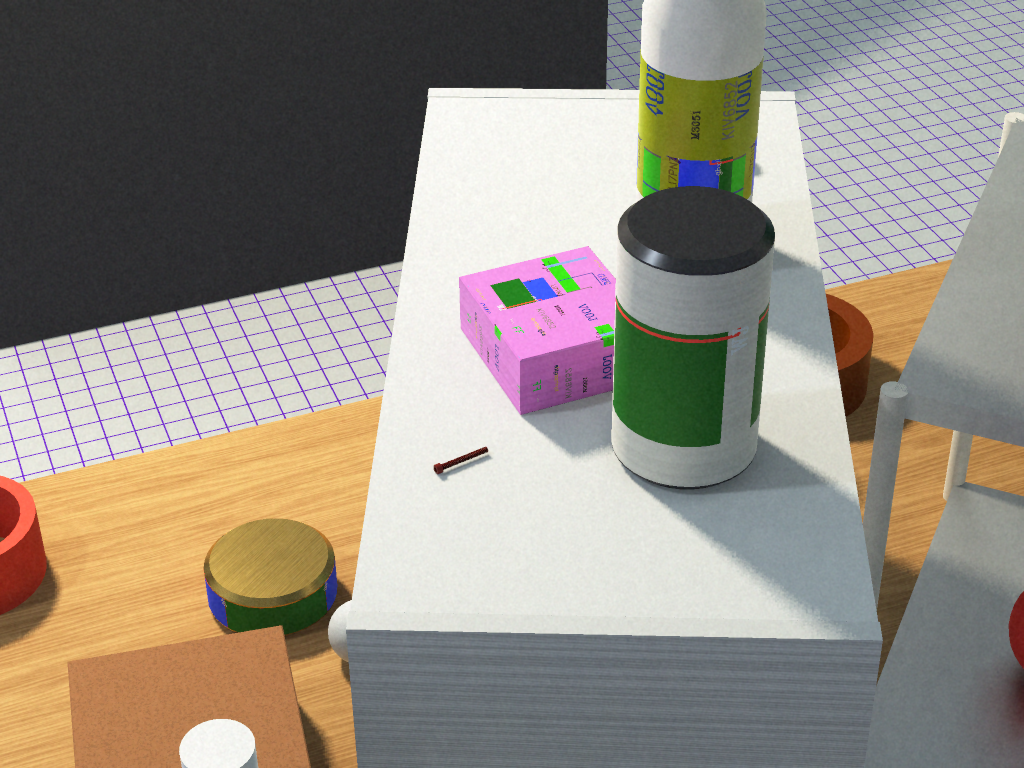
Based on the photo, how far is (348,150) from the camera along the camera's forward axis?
2611 mm

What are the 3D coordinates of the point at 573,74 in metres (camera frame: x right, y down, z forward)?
(0.085, -0.430, 2.676)

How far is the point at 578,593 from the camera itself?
2.638 ft

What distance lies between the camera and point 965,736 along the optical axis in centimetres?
114.7

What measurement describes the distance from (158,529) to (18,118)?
1.222 meters

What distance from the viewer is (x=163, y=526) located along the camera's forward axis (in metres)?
1.329

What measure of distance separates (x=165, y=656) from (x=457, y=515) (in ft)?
1.205

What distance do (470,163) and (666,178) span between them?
163 mm

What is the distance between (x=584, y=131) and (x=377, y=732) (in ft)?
1.394

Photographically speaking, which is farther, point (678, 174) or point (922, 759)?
point (922, 759)

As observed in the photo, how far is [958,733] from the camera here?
1149mm

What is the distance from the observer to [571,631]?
2.577 ft

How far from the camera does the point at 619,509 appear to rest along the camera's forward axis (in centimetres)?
84.7

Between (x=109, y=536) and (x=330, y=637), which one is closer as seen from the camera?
(x=330, y=637)

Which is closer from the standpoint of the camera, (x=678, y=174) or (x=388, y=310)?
(x=678, y=174)

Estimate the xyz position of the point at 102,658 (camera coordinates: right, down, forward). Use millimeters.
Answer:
(-243, 163, 1145)

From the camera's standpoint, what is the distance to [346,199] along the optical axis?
265.5 cm
